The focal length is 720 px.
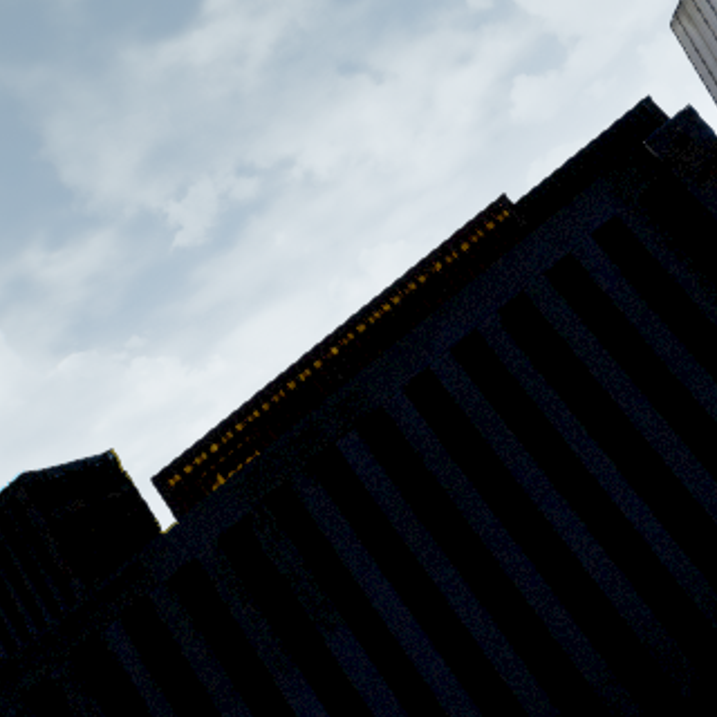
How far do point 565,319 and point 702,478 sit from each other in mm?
934

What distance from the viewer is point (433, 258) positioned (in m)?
19.1

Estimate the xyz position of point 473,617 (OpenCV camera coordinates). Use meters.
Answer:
(0.56, 1.14, 3.56)

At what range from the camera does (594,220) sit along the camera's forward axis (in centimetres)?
334

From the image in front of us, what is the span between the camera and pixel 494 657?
139 inches

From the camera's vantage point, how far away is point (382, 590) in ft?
12.0

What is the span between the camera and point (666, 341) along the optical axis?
3.30 metres

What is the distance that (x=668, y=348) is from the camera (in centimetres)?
330

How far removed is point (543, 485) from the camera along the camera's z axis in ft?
11.4

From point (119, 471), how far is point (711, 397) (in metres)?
13.6

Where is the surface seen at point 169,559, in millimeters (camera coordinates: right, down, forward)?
(-882, 910, 3881)

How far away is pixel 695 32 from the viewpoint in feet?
114

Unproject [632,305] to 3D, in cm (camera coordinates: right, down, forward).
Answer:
(133, -27, 333)

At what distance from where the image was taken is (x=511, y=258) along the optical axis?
3.44m
